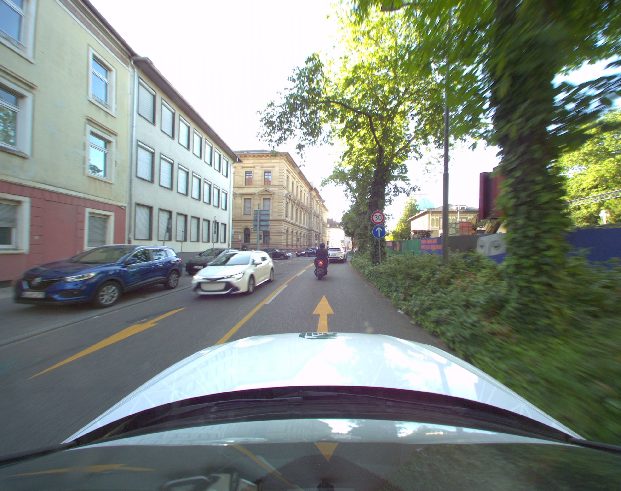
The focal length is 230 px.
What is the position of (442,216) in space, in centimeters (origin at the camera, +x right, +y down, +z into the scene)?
(380, -80, 690)

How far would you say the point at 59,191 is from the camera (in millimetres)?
8936

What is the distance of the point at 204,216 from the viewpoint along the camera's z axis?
66.9 feet

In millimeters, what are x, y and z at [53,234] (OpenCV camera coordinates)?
(-9925, -358, 8822)

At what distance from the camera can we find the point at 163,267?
816 cm

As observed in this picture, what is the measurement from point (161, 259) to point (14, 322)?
12.0 ft

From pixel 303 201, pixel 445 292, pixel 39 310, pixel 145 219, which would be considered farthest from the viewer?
pixel 303 201

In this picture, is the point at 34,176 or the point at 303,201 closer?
the point at 34,176

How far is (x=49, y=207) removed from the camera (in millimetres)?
8669

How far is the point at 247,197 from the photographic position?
126 feet

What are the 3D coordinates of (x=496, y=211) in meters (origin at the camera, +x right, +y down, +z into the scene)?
(2.52, -0.45, 3.22)

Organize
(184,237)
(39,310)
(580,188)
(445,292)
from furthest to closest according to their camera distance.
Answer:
1. (580,188)
2. (184,237)
3. (39,310)
4. (445,292)

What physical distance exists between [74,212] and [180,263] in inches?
199

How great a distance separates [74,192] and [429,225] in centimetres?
5880

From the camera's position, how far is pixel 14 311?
5466mm

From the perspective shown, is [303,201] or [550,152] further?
[303,201]

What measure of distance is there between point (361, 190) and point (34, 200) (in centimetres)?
1306

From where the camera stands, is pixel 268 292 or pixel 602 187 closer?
pixel 268 292

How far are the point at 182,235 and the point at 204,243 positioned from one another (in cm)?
306

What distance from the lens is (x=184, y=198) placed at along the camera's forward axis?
17.3 meters

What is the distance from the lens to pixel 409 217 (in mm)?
73095

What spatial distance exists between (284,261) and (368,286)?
1685 centimetres

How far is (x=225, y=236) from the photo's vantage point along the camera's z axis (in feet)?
82.0
